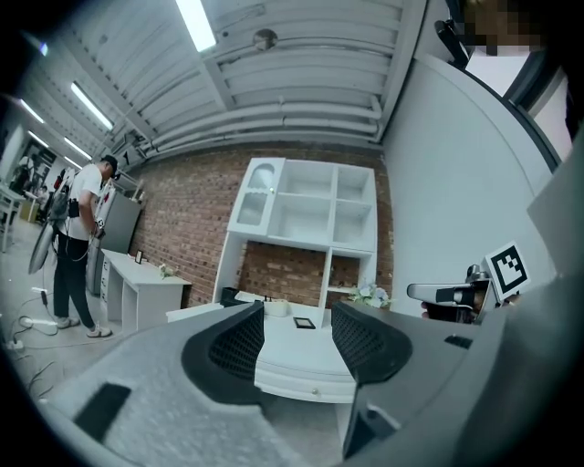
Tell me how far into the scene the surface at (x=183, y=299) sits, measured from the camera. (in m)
1.087 m
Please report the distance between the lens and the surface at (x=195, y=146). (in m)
1.659 m
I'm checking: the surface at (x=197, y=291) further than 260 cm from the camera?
No
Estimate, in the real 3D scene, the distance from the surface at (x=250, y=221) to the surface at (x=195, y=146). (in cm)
194.4 cm
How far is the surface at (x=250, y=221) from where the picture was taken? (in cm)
88.7 cm
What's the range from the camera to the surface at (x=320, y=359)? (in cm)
40.7 cm
